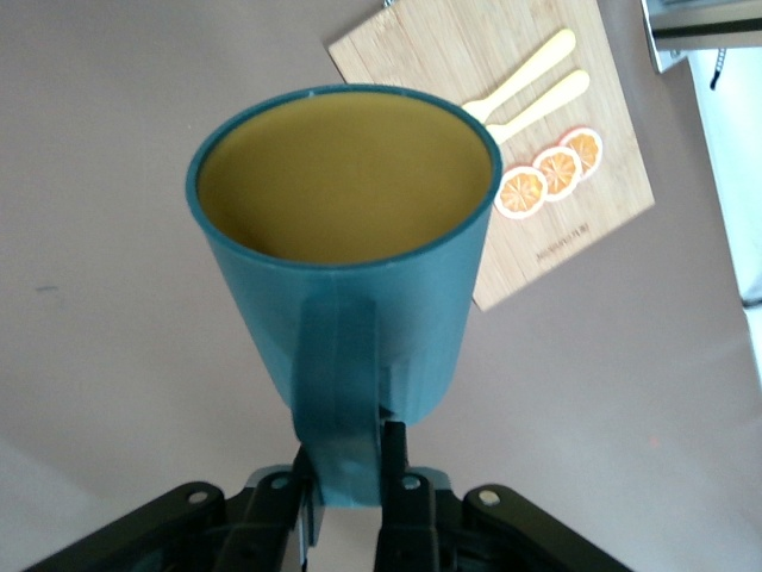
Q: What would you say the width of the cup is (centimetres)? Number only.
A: 6.4
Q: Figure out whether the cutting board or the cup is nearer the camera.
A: cup
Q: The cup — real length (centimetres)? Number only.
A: 10.8
